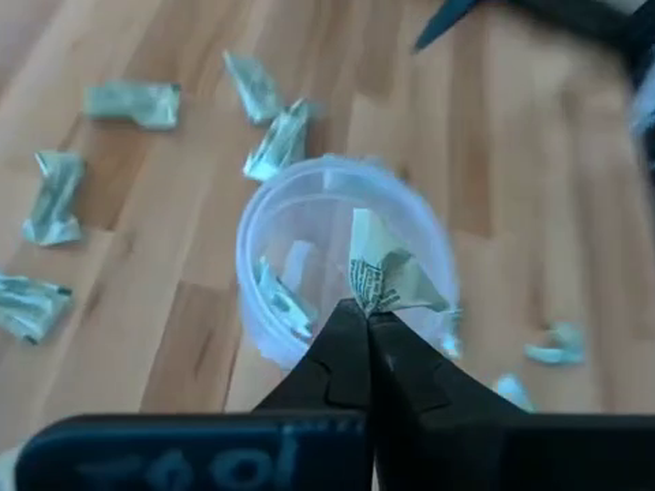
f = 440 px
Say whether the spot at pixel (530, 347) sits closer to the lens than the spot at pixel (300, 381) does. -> No.
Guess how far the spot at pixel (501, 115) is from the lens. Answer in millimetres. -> Somewhere near 410 mm.
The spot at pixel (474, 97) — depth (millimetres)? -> Depth: 408 mm.
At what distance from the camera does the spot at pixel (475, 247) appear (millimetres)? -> Its depth is about 336 mm.
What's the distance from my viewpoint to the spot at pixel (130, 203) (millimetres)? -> Close to 269 mm.
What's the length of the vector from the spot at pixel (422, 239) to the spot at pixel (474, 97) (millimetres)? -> Around 243 mm, point to point.
